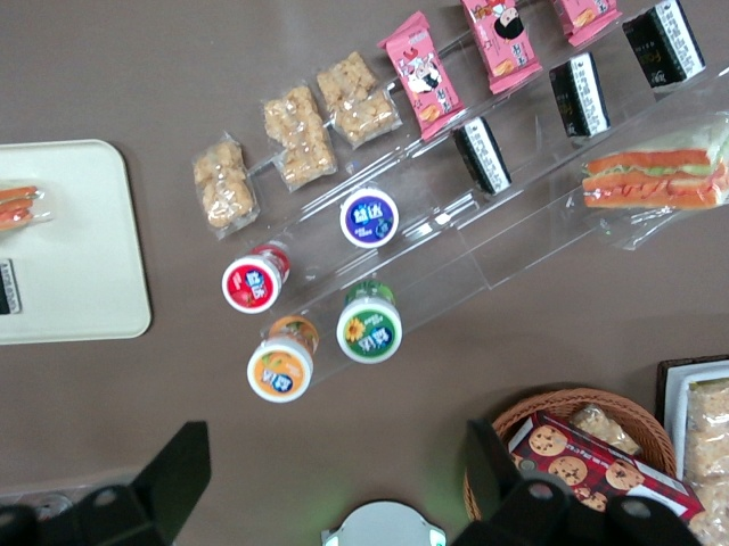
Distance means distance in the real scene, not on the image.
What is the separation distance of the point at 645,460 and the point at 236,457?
0.598 m

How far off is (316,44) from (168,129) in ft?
0.702

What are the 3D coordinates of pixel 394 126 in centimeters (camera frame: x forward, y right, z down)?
(50.7, 2.9, -17.0)

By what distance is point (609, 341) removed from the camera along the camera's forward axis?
2.024 feet

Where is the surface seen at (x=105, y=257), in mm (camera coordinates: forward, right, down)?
(587, -356, -22)

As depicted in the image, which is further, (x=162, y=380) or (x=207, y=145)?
(x=162, y=380)

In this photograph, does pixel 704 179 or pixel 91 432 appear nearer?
pixel 704 179

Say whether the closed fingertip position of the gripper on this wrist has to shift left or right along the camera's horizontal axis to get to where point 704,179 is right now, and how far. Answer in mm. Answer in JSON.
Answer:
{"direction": "right", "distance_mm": 256}

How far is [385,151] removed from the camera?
1.812 feet

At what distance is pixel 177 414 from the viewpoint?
643mm

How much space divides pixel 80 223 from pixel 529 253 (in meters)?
0.598

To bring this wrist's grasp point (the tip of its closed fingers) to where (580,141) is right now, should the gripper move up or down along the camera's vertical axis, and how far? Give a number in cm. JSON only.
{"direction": "up", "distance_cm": 18.9}

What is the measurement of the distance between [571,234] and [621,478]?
0.319m

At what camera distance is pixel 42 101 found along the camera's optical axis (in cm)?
54.5

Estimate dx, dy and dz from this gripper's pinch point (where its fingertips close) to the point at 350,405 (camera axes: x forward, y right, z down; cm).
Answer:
(48.5, -1.8, 13.9)

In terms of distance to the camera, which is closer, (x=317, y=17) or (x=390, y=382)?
(x=317, y=17)

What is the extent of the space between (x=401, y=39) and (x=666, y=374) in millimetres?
567

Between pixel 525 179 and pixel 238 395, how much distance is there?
49.7 centimetres

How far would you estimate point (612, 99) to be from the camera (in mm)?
538

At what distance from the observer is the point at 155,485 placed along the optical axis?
0.346 ft

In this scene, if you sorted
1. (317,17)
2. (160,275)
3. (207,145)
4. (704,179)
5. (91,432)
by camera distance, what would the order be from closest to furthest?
(704,179) < (317,17) < (207,145) < (160,275) < (91,432)

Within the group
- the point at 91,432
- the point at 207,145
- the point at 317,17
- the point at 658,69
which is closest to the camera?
the point at 658,69

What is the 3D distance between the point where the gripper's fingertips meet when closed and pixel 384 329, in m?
0.213

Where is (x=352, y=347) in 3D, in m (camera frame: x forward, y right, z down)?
(0.371, -0.014, 0.062)

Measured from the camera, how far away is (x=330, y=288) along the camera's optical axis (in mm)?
596

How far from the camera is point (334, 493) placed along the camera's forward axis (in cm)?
67.4

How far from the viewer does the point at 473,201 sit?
56.3 centimetres
